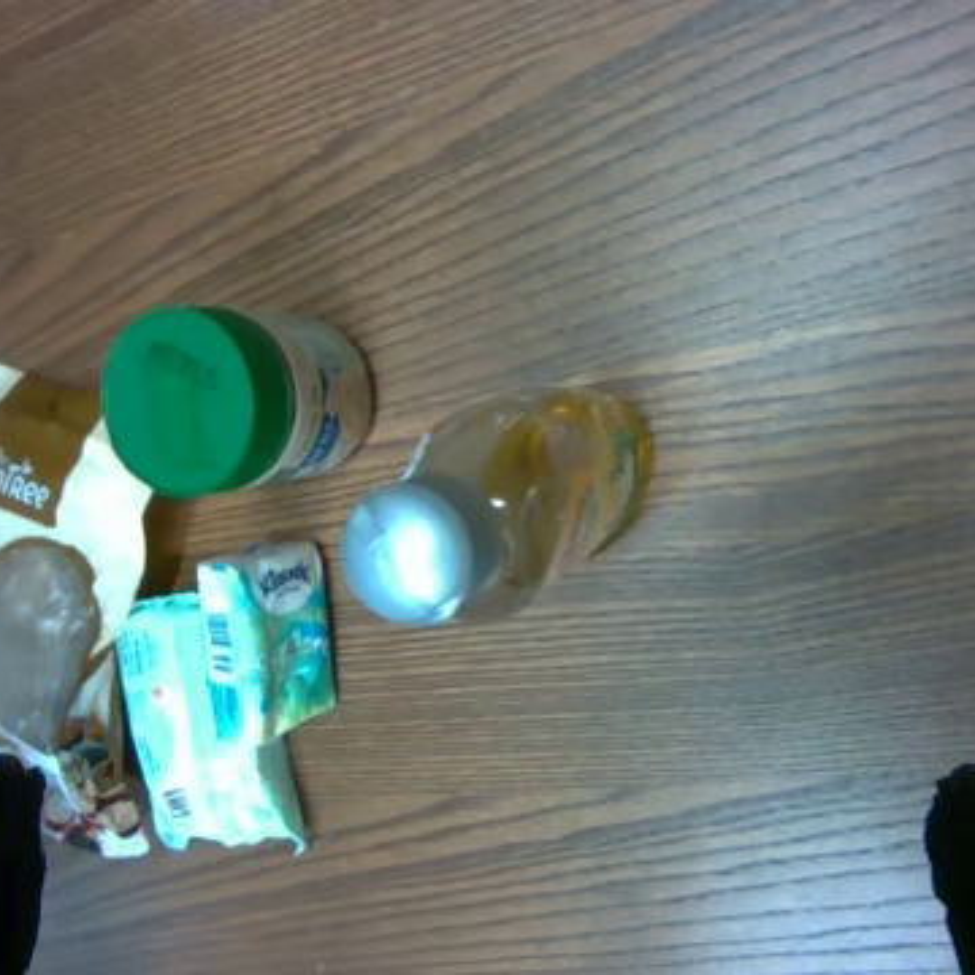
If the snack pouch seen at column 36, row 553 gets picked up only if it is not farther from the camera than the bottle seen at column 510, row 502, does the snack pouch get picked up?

no

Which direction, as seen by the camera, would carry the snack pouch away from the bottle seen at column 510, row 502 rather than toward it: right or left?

left

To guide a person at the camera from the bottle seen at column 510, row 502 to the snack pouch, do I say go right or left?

left

